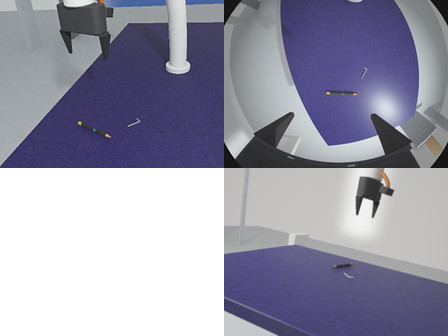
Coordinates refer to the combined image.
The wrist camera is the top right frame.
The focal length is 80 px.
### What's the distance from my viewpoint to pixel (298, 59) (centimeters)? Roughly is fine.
27 centimeters

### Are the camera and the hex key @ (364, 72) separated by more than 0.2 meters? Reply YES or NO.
YES

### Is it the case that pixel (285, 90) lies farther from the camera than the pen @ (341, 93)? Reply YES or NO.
YES

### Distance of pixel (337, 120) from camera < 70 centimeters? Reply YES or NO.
YES

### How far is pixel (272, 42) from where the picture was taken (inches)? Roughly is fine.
33 inches

